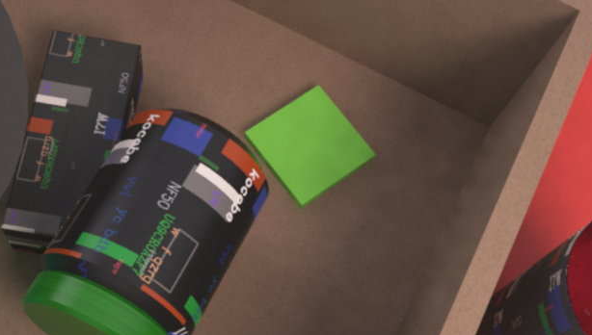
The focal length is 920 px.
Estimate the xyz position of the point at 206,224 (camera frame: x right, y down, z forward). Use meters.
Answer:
(-0.035, 0.023, 0.361)

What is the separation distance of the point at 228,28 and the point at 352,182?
4.23 inches

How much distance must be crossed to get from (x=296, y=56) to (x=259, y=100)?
34mm

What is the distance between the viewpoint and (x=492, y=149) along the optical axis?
43.4 cm

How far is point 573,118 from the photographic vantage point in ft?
1.642

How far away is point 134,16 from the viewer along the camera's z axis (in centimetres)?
48.8

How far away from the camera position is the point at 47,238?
0.407 meters

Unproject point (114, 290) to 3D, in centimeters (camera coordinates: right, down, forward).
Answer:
(-6.8, 4.6, 34.1)

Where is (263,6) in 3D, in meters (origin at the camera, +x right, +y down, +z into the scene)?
(-0.017, -0.086, 0.489)

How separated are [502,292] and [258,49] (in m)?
0.179

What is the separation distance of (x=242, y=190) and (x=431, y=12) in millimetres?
128

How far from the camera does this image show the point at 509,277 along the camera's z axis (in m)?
0.462

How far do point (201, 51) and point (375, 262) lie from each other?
0.472ft

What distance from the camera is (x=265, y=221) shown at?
1.488ft

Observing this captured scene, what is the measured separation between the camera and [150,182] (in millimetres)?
358

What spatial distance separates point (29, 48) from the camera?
1.552ft

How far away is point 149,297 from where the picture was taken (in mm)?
342
